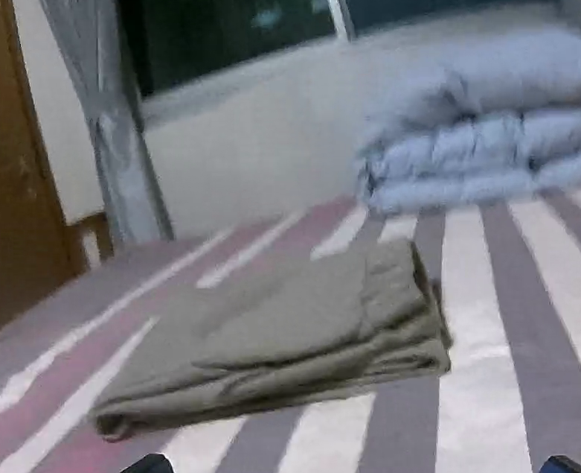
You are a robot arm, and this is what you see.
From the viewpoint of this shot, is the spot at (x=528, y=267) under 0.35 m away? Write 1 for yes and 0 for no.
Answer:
0
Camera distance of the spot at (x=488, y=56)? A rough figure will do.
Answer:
88 cm
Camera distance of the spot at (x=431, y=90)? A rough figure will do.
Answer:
91 cm
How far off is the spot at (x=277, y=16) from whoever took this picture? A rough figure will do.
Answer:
191 cm
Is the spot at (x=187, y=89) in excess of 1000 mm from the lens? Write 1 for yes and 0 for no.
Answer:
1
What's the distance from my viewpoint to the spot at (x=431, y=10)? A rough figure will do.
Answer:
178 cm
